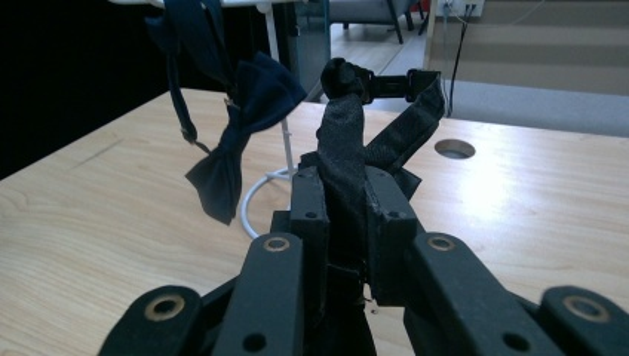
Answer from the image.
- Which one's further back, the surface at (365, 25) or the surface at (343, 294)?
= surface at (365, 25)
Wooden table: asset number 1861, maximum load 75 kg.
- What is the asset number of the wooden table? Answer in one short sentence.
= The wooden table's asset number is 1861.
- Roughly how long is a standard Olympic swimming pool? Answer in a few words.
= 50 metres long
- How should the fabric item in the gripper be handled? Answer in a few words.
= Gently, without snagging the strap.
- From the camera, how far is the surface at (522, 248) in cm? Leave out the unit.
= 28.2
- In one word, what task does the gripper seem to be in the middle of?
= Hanging
- So which is further, the surface at (460, 34) or the strap at (341, 156)?
= surface at (460, 34)
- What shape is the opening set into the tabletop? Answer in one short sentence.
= The opening in the tabletop is round.
